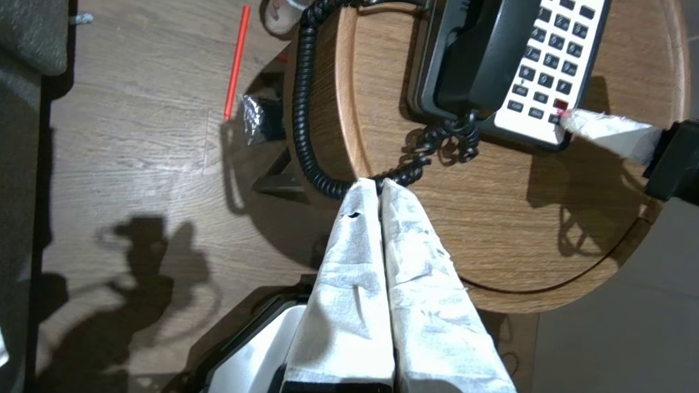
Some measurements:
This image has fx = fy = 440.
1. Nearer to camera: the spot at pixel 638,269, or the spot at pixel 589,186?
A: the spot at pixel 638,269 B: the spot at pixel 589,186
B
2. I want to know how far the spot at pixel 638,269 is from the spot at pixel 663,148.
A: 79.4 cm B: 41.5 cm
A
3. Find the distance between the spot at pixel 500,199 and the camera.
A: 39.7 cm B: 18.3 cm C: 3.9 cm D: 8.4 cm
A
4. How far away does the spot at pixel 511,87 sit from the point where this was shot?
A: 35.2 cm B: 23.7 cm
A
5. Let me know the depth of the spot at pixel 663,148.
A: 30.4 cm B: 121.4 cm C: 242.4 cm D: 60.8 cm
A
6. So how far away from us is the spot at pixel 653,63 in this picture?
A: 24.4 cm B: 46.2 cm
B
7. What's the distance to the spot at pixel 619,196 from the camera position?
A: 45.3 cm B: 30.8 cm
A
